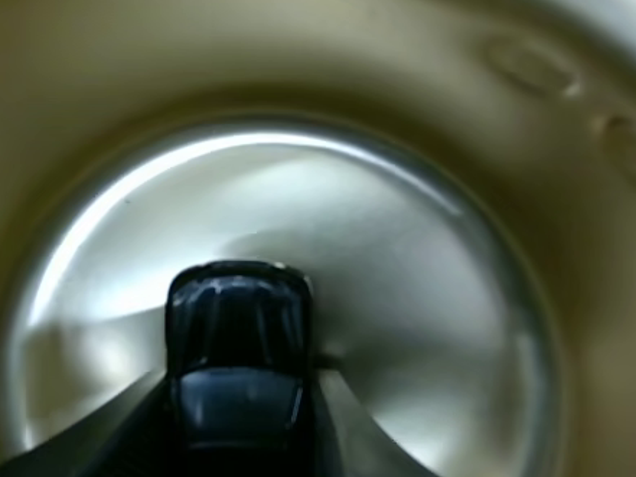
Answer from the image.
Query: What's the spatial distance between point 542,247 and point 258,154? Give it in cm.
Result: 6.1
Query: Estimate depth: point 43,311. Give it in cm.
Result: 12.5
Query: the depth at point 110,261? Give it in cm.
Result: 12.5
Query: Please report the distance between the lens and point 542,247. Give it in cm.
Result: 10.7
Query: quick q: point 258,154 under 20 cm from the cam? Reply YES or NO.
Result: YES.
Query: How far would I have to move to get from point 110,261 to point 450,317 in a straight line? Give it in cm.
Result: 7.6
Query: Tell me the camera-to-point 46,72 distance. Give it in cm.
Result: 8.6
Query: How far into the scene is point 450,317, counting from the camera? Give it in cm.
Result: 12.0
